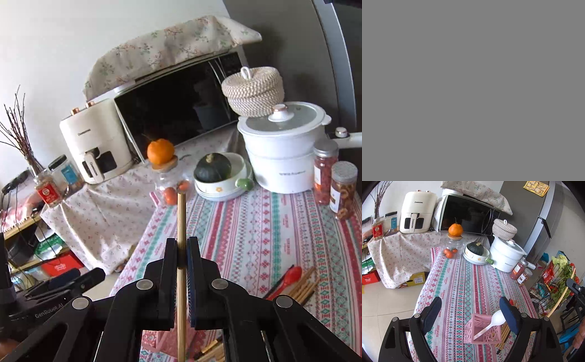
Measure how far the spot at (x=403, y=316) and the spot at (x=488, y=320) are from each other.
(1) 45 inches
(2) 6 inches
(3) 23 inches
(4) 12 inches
3
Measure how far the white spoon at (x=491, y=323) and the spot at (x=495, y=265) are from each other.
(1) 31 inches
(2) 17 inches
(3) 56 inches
2
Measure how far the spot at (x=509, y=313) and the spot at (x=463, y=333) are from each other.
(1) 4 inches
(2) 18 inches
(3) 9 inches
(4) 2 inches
3
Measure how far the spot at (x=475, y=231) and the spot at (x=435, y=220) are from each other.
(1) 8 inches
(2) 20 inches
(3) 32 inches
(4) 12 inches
4
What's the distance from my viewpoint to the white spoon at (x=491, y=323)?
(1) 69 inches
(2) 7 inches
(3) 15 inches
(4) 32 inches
2
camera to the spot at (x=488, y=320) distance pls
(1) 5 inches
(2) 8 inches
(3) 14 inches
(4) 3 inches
2
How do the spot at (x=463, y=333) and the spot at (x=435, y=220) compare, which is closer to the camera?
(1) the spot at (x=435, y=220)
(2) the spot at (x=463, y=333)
2
